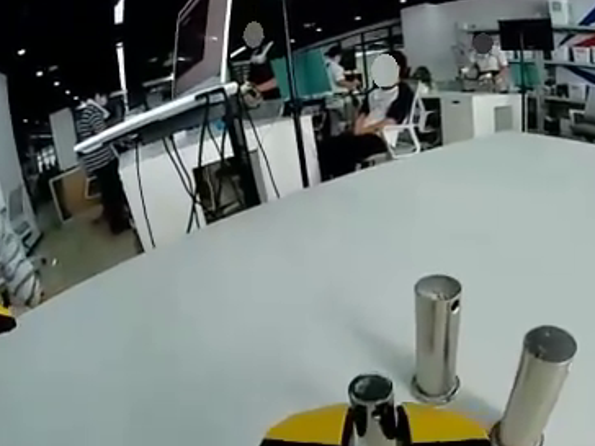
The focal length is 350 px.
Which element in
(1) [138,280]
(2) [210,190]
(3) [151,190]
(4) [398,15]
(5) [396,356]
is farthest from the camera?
(4) [398,15]

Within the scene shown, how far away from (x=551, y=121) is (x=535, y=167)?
182.36 inches

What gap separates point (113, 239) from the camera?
3048mm

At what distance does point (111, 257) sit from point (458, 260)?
9.488 ft

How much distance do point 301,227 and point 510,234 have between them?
0.223 m

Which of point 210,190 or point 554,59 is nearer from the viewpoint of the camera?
point 210,190

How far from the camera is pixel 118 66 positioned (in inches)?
161.16

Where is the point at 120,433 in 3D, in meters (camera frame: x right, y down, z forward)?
(-0.111, 0.118, 0.157)

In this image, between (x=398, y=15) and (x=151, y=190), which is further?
(x=398, y=15)

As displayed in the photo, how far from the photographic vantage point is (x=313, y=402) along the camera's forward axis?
0.534 feet

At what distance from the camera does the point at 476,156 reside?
0.580 metres

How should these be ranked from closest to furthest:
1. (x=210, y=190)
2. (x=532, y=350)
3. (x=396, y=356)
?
(x=532, y=350), (x=396, y=356), (x=210, y=190)

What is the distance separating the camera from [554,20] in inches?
129.29

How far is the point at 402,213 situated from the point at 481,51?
4.461m

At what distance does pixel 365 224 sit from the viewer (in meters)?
0.366

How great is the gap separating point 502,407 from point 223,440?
0.141m

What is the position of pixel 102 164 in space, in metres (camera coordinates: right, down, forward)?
(-2.019, -0.627, 3.117)

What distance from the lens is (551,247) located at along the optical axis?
0.810ft

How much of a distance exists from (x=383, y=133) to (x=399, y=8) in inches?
175.95

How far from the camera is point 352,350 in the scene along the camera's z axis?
0.195 m

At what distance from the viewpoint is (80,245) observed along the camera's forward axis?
10.215 ft

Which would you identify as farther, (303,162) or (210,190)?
(210,190)

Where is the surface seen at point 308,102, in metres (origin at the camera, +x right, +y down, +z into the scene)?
(0.038, -0.610, 1.679)
